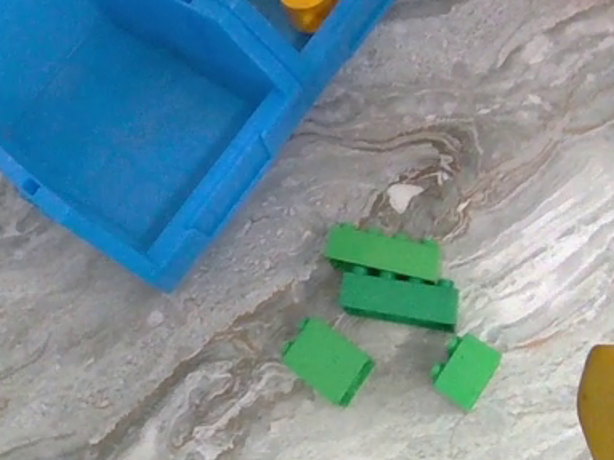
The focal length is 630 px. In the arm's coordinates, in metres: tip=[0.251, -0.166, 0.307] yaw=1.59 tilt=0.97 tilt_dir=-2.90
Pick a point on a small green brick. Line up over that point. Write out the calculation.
Small green brick: pixel (399, 255)
Spot straight below the gripper: (427, 452)
Offset right in the picture: about 0.000 m
Offset up in the picture: about 0.100 m
Picture right, in the arm's axes = (cos(yaw), sin(yaw)) = (cos(1.59), sin(1.59)) = (-0.019, 1.000)
Picture up, in the arm's axes = (-sin(yaw), cos(yaw)) = (-1.000, -0.019)
Move = offset right * picture right + offset up * picture up = 0.000 * (-0.019, 1.000) + 0.100 * (-1.000, -0.019) = (-0.100, -0.002) m
Goal = tip + move = (0.251, -0.166) + (-0.100, -0.002) = (0.151, -0.168) m
Distance to move = sqrt((-0.100)^2 + (-0.002)^2) = 0.100 m
Lined up to begin with (within 0.02 m)? 0.100 >= 0.02, so no
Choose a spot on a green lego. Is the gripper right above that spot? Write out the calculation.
Green lego: pixel (321, 355)
Spot straight below the gripper: (427, 452)
Offset right in the picture: about -0.048 m
Offset up in the picture: about 0.049 m
Picture right, in the arm's axes = (cos(yaw), sin(yaw)) = (cos(1.59), sin(1.59)) = (-0.019, 1.000)
Picture up, in the arm's axes = (-sin(yaw), cos(yaw)) = (-1.000, -0.019)
Move = offset right * picture right + offset up * picture up = -0.048 * (-0.019, 1.000) + 0.049 * (-1.000, -0.019) = (-0.048, -0.049) m
Goal = tip + move = (0.251, -0.166) + (-0.048, -0.049) = (0.203, -0.215) m
Distance to move = sqrt((-0.048)^2 + (-0.049)^2) = 0.069 m
Lined up (within 0.02 m)? 0.069 >= 0.02, so no
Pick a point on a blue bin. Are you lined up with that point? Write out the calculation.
Blue bin: pixel (133, 92)
Spot straight below the gripper: (427, 452)
Offset right in the picture: about -0.192 m
Offset up in the picture: about 0.260 m
Picture right, in the arm's axes = (cos(yaw), sin(yaw)) = (cos(1.59), sin(1.59)) = (-0.019, 1.000)
Picture up, in the arm's axes = (-sin(yaw), cos(yaw)) = (-1.000, -0.019)
Move = offset right * picture right + offset up * picture up = -0.192 * (-0.019, 1.000) + 0.260 * (-1.000, -0.019) = (-0.256, -0.197) m
Goal = tip + move = (0.251, -0.166) + (-0.256, -0.197) = (-0.005, -0.363) m
Distance to move = sqrt((-0.256)^2 + (-0.197)^2) = 0.323 m
Lined up (within 0.02 m)? 0.323 >= 0.02, so no
